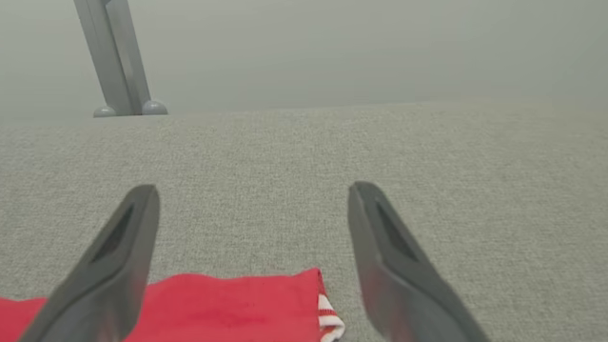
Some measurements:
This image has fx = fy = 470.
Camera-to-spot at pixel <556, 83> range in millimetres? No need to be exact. 668 millimeters.
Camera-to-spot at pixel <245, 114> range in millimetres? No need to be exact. 392 millimeters.
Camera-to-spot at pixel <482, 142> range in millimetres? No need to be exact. 346 millimeters.
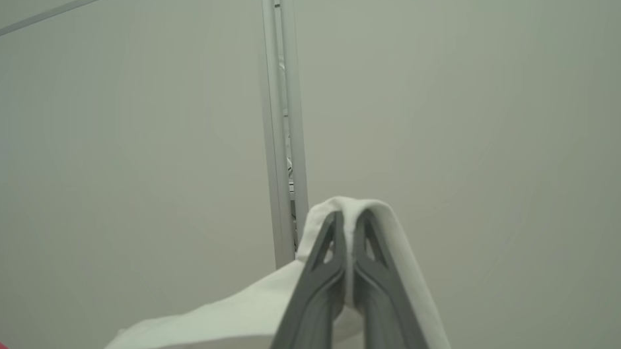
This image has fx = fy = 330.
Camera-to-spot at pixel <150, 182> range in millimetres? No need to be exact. 781 millimeters.
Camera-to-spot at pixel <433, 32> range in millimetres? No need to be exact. 550 millimeters.
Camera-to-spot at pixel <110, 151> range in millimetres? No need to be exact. 831 millimeters.
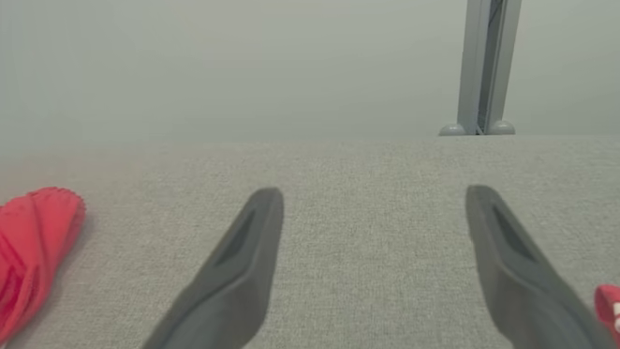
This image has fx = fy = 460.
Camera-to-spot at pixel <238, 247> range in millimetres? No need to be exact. 86 millimeters.
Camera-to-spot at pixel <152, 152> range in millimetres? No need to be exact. 412 millimeters.
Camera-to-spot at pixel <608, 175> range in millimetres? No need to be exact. 303 millimeters.
